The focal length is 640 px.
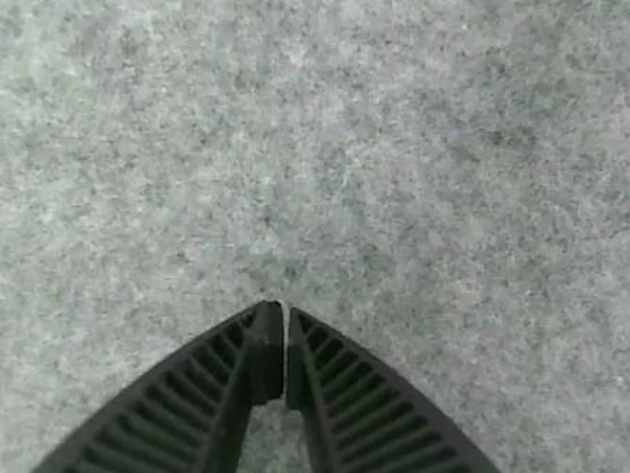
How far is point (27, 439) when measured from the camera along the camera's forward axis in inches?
5.49

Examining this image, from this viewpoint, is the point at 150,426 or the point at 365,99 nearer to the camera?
the point at 150,426

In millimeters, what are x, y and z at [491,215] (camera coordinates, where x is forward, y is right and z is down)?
(143, 40, -5)

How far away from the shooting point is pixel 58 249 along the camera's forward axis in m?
0.142

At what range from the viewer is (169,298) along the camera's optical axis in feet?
0.465

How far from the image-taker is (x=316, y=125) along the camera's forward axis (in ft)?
0.475

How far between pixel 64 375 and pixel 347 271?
65 millimetres

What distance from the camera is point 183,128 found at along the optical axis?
5.68 inches

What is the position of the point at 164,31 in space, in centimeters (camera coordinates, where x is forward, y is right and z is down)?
(14.5, -3.4, -4.7)

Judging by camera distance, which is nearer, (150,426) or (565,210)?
(150,426)

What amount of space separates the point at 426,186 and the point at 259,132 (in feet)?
0.131

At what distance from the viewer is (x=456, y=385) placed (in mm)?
141

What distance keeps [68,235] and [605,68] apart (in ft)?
0.417

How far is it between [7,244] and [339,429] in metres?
0.088

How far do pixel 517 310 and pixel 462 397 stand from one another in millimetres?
23

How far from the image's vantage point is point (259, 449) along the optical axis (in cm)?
13.9

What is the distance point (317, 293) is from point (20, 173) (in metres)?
0.071

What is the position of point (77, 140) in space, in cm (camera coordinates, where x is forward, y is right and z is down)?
(14.4, -5.3, -2.1)

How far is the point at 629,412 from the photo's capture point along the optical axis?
0.141m

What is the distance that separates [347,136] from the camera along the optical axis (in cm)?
14.4
